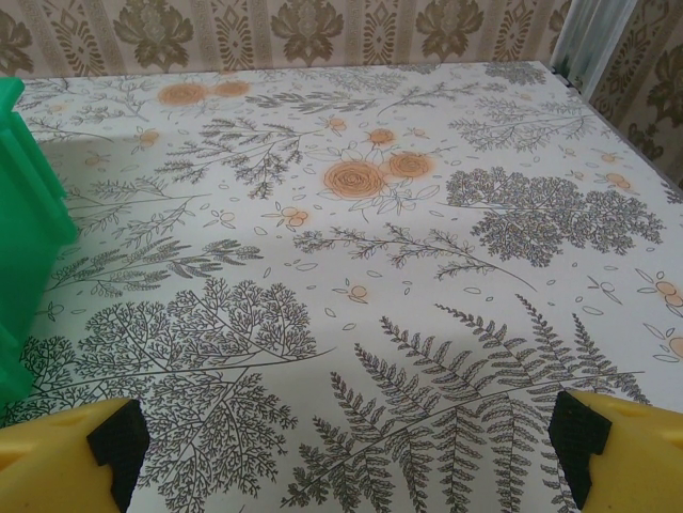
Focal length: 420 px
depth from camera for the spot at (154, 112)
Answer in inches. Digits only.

12.8

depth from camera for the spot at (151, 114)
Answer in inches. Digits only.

12.8

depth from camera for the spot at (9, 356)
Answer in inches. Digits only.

6.1

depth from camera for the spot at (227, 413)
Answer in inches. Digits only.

6.7

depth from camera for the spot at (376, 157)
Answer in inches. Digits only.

11.5

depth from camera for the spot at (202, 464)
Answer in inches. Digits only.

6.2

